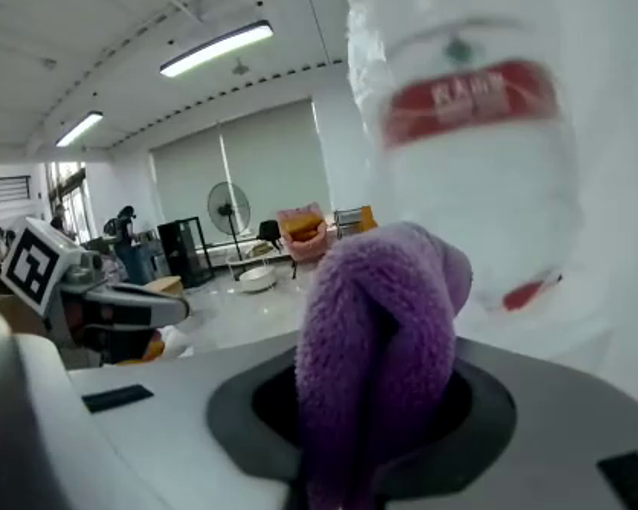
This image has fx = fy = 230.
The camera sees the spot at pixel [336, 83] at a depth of 290 cm.
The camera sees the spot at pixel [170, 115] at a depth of 346 cm.
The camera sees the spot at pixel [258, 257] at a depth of 291 cm.
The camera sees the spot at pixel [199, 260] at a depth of 401 cm.
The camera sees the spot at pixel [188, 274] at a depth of 367 cm.
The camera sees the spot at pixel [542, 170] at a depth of 14 cm.
